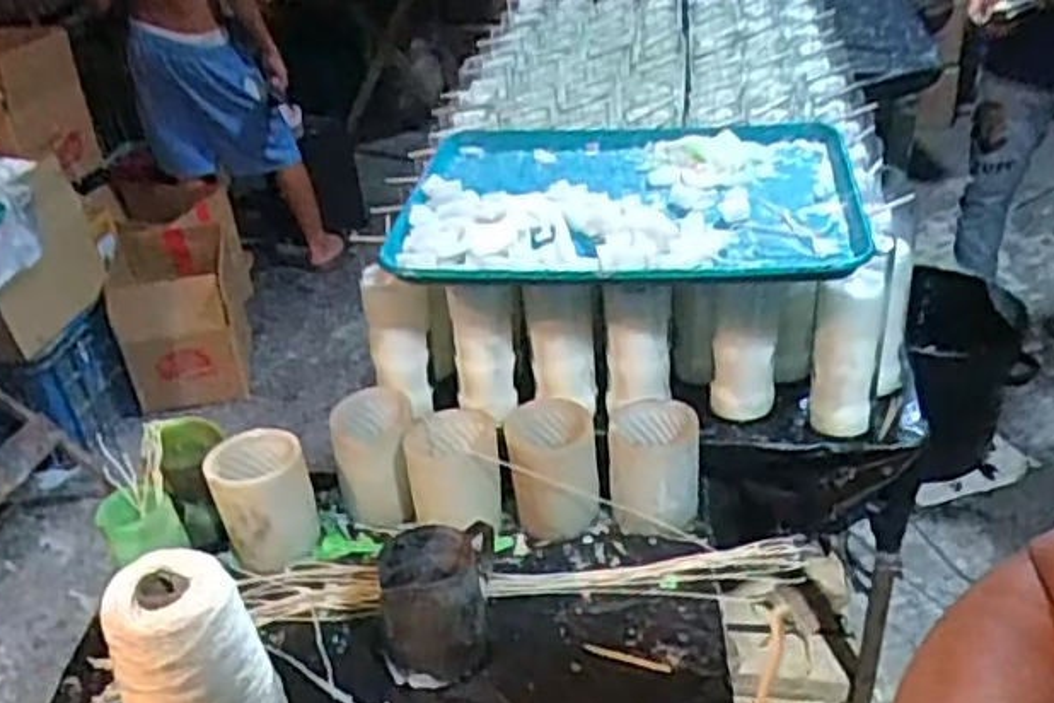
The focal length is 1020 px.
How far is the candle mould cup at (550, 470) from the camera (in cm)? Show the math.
Edge pixels: (544, 398), (568, 539)
Actual span ~ 14.2 cm
Span in pixels = sqrt((568 - 544)**2 + (539 - 398)**2) = 143 px
Distance from the camera = focal length * actual span / span in pixels = 1020 * 14.2 / 143 = 101.3 cm
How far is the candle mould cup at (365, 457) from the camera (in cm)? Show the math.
Edge pixels: (372, 386), (373, 527)
Actual span ~ 14.5 cm
Span in pixels = sqrt((373 - 372)**2 + (527 - 386)**2) = 141 px
Distance from the camera = focal length * actual span / span in pixels = 1020 * 14.5 / 141 = 104.9 cm
